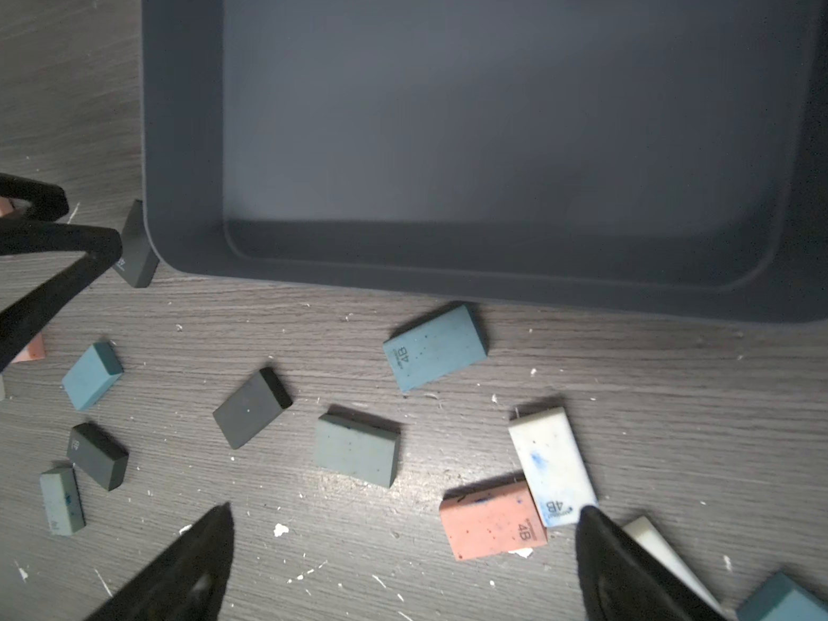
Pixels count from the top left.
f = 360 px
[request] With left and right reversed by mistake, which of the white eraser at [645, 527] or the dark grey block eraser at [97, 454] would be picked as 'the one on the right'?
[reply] the dark grey block eraser
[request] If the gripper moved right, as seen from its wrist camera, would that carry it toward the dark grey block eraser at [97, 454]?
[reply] no
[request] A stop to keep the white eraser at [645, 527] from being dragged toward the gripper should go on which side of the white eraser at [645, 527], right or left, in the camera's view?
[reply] left
